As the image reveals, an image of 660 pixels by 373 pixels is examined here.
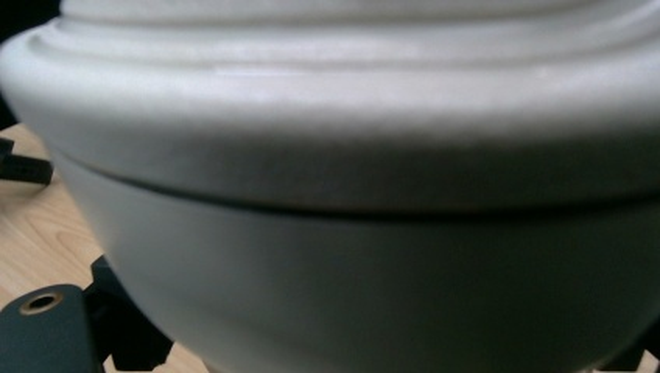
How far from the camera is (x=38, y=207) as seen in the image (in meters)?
0.300

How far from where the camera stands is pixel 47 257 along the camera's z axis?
0.828ft

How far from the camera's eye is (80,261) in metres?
0.246

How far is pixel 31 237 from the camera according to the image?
271 mm

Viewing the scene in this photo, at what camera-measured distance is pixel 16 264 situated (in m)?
0.249

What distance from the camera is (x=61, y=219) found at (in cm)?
28.4
